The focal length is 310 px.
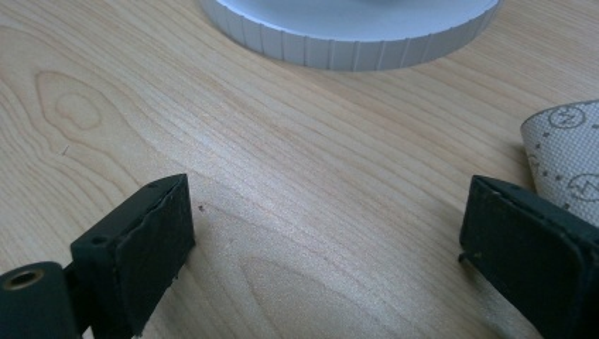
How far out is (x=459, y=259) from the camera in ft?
0.308

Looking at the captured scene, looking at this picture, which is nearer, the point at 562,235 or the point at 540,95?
the point at 562,235

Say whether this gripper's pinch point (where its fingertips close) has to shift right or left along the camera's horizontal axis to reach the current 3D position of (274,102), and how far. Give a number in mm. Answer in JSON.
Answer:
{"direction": "left", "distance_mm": 19}

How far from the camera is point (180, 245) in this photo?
0.257 feet

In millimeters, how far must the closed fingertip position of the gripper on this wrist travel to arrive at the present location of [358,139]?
22

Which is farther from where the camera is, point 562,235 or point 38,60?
point 38,60

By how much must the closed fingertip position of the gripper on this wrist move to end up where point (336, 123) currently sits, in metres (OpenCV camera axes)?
(0.006, -0.024, 0.007)

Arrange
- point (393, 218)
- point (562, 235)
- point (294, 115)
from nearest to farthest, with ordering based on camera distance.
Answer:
point (562, 235), point (393, 218), point (294, 115)

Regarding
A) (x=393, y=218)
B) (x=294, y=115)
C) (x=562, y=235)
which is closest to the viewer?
(x=562, y=235)

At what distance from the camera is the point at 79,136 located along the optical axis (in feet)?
0.384

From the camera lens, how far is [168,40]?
0.467 feet

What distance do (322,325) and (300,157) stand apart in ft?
0.181

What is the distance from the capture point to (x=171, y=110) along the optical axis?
4.83 inches

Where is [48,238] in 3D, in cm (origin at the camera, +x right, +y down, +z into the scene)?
(-8.1, 2.2, 9.8)

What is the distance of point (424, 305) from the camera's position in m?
0.088

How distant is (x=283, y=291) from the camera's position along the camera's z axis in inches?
3.55

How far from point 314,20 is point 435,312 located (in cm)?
11.5

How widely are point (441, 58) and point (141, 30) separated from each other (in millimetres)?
140

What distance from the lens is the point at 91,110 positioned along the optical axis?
0.123 meters

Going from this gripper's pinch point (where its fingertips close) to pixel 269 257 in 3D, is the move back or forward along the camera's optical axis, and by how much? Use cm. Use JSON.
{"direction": "back", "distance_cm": 1.7}

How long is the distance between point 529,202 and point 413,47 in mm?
81

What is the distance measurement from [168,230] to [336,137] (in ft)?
0.223

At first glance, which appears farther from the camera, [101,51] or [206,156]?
[101,51]

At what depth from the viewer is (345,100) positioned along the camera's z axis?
124 mm

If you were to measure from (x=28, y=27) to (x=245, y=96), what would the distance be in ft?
0.385

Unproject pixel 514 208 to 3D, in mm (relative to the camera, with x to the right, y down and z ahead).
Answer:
(48, 9, 67)

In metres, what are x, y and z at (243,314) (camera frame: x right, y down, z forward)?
(-0.016, 0.042, 0.087)
